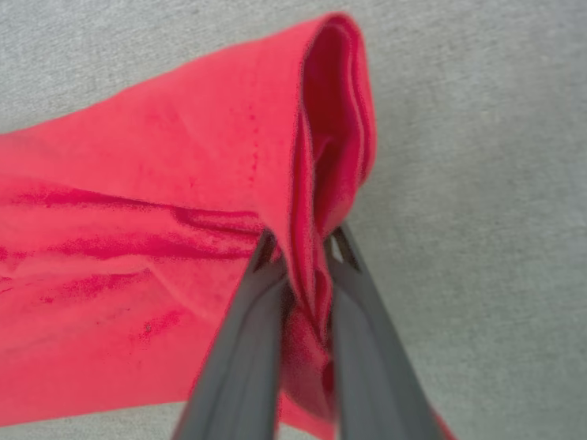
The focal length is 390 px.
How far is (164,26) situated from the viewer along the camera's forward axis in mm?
174

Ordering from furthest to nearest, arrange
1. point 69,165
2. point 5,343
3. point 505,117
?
point 5,343
point 69,165
point 505,117

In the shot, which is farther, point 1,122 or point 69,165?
point 1,122

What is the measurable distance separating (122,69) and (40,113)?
5.2 centimetres

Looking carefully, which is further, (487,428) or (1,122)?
(1,122)

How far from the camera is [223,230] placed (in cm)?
15.3

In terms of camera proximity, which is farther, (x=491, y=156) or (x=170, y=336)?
(x=170, y=336)

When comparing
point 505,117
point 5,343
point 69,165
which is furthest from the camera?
point 5,343

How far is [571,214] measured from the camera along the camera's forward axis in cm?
13.3

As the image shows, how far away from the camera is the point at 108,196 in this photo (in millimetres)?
167

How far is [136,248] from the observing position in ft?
0.551

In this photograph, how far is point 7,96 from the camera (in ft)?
0.652

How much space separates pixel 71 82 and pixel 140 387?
151 millimetres

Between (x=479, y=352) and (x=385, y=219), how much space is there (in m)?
0.060

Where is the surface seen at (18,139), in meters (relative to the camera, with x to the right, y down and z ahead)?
(-0.134, -0.039, 0.183)

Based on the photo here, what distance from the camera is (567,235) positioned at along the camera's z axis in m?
0.134

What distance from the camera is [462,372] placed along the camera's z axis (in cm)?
14.6

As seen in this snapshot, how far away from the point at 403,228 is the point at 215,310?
0.081 metres

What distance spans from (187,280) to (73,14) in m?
0.151

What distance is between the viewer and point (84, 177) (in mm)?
167

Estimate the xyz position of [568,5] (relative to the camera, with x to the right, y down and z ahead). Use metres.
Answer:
(0.103, -0.080, 0.132)

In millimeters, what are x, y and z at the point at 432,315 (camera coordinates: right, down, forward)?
(53, 36, 148)
